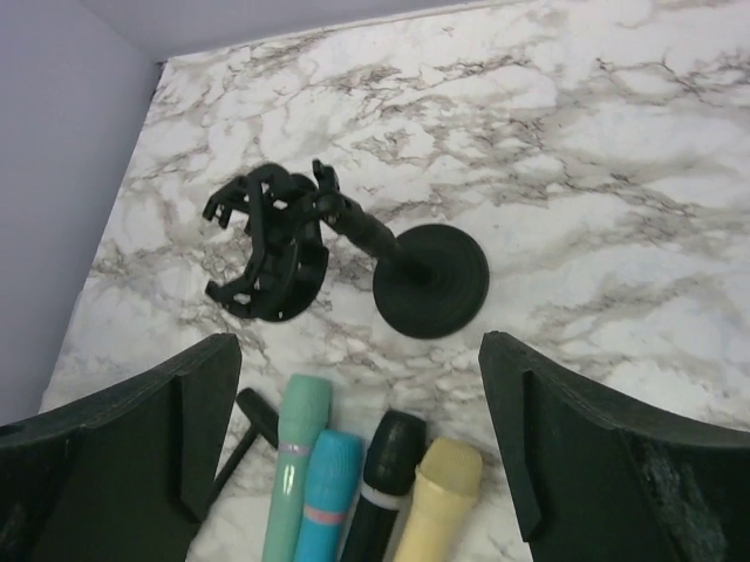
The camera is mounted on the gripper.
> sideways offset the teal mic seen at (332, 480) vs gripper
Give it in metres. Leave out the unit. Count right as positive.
-0.031
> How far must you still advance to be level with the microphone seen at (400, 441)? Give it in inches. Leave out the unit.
2.2
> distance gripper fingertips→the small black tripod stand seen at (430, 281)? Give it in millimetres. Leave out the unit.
275
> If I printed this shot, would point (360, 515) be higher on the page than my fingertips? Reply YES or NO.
NO
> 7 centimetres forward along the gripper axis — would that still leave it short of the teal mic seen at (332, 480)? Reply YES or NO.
NO
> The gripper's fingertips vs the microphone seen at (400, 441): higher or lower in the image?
higher
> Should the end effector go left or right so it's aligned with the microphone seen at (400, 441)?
right
